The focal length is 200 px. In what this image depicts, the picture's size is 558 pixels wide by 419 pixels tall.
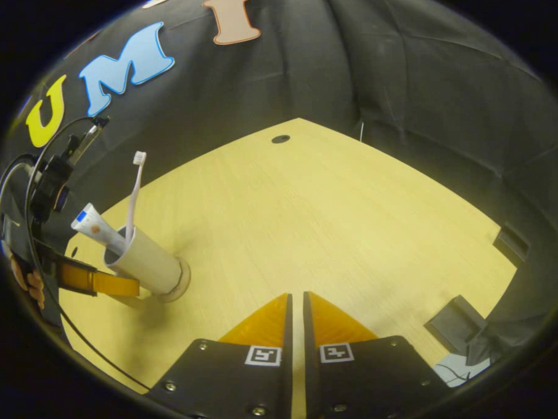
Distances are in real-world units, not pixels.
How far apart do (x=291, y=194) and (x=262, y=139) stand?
33.3cm

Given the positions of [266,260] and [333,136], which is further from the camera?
[333,136]

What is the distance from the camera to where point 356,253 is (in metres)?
0.24

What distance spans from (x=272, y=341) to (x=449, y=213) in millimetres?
323

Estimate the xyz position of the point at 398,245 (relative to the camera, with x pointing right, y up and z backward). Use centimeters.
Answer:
(15.9, -5.5, -22.9)

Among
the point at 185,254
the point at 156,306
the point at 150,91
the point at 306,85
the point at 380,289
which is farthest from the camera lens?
the point at 306,85

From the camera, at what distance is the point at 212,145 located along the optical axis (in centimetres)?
61.5

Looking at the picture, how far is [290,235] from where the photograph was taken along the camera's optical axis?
29.1 centimetres

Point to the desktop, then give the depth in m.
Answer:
[329, 229], 0.281 m

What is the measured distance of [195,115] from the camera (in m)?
0.52

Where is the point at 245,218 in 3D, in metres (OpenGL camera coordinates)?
(-0.059, -0.017, -0.345)

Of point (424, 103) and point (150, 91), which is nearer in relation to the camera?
point (424, 103)

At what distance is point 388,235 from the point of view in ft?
0.81

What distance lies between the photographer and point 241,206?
37.2 centimetres

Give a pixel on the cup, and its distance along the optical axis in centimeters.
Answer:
[147, 263], 21.4 centimeters

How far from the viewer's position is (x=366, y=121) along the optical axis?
56.9cm

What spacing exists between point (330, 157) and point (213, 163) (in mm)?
331

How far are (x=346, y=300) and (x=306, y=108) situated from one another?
67.3cm

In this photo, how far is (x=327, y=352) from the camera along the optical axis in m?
0.06

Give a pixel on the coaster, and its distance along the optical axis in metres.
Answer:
[180, 286], 0.261 metres
